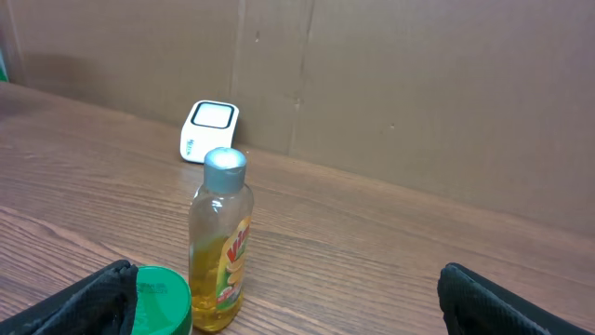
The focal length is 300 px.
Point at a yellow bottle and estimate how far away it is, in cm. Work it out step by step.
Position in the image: (224, 200)
Edge pixels: (190, 236), (246, 242)
Apparent span = sqrt((246 - 190)^2 + (242 - 236)^2) = 56 px
Physical span ≈ 4.4 cm
Distance from the camera = focal length * physical span / apparent span = 300 * 4.4 / 56 = 23.6 cm
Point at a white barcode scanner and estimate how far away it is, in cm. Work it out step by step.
Position in the image: (209, 126)
Edge pixels: (183, 126), (231, 138)
Apparent span = sqrt((231 - 183)^2 + (138 - 126)^2) = 49 px
Physical span ≈ 9.0 cm
Distance from the camera = focal length * physical span / apparent span = 300 * 9.0 / 49 = 55.1 cm
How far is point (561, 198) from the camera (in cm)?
55.0
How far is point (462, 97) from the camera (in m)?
0.531
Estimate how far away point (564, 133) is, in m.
0.512
